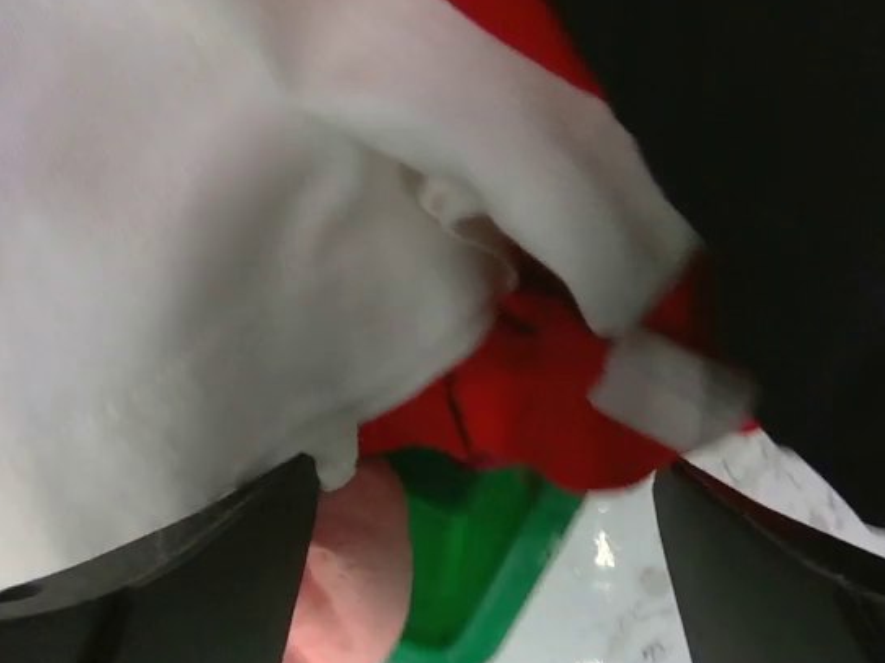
In the photo, the white cloth at (224, 271) is found to the left of the gripper.
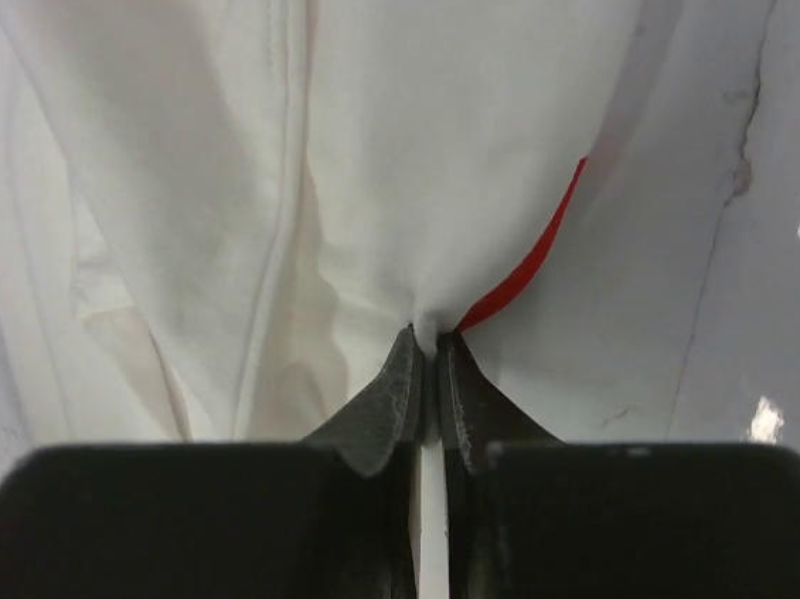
In the photo, the white cloth at (288, 146) is found to the left of the gripper.
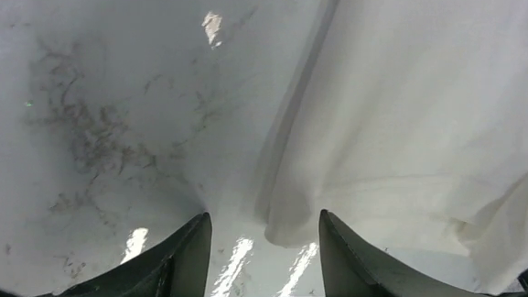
In the photo, the white cloth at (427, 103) is found to the right of the gripper.
